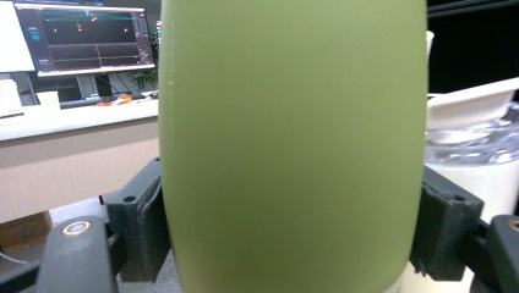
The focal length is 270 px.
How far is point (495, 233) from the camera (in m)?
0.060
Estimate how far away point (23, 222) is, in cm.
143.4
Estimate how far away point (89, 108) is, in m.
1.271
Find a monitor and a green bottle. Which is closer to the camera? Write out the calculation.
Monitor: at (86, 39), depth ≈ 141.8 cm
Green bottle: at (294, 147), depth ≈ 5.2 cm
Compare the depths: 5.2 < 141.8
Closer to the camera: green bottle
